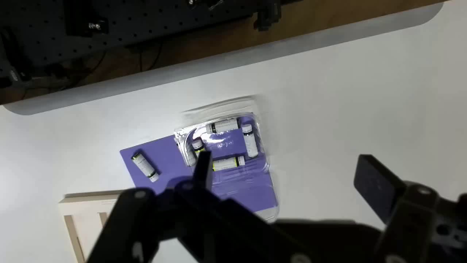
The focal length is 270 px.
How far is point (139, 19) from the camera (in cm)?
56.2
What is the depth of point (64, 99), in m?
0.60
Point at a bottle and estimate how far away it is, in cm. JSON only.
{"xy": [226, 125], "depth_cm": 60.8}
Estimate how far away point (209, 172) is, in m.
0.14
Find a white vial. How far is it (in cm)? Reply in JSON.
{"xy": [247, 129], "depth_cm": 61.7}
